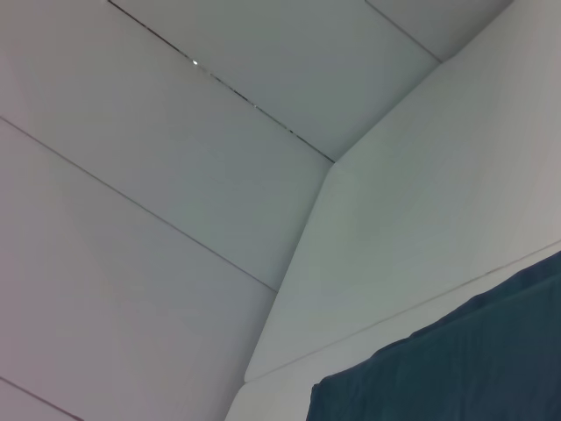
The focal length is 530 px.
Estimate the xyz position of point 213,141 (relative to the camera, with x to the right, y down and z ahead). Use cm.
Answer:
(-16.6, -16.4, 121.8)

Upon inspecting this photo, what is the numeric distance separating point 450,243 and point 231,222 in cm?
63.0

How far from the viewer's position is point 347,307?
0.758 meters

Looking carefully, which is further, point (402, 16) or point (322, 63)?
point (322, 63)

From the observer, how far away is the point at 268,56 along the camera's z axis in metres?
1.178

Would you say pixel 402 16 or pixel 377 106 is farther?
pixel 377 106

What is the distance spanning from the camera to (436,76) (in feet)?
3.389

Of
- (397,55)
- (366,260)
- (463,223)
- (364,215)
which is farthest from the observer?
(397,55)

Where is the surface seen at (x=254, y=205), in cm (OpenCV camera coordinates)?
(-7.1, -1.7, 120.8)

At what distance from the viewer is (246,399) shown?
91.3 cm

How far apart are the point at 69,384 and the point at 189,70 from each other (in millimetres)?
731

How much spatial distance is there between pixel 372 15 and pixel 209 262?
1.919 feet

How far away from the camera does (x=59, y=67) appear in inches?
43.44

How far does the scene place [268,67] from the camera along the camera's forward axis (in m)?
1.200

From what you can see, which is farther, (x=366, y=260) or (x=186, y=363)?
(x=186, y=363)

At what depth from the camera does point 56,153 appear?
103.7cm

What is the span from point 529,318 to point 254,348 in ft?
2.380

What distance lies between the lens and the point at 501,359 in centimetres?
42.9

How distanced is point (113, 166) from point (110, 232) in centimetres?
14.4

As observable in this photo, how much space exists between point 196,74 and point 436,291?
88.4 cm

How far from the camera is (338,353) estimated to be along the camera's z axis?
0.700 metres

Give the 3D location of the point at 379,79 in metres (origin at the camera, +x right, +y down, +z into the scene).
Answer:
(0.199, -0.285, 1.136)

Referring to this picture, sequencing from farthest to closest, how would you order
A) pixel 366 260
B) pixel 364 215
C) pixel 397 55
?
pixel 397 55
pixel 364 215
pixel 366 260
